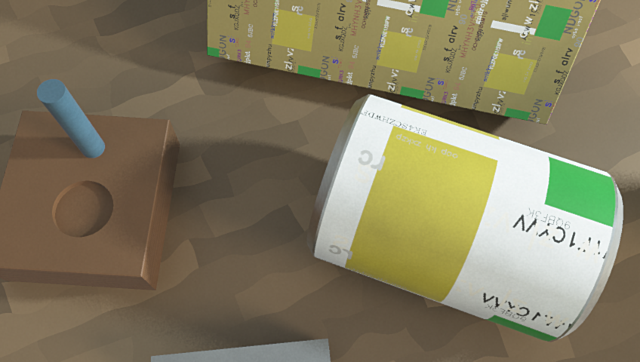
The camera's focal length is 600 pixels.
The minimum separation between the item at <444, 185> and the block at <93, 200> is 69 millimeters.
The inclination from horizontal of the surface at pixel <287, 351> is 0 deg.
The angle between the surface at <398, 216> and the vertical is 57 deg.
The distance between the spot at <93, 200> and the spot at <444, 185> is 155 millimeters.
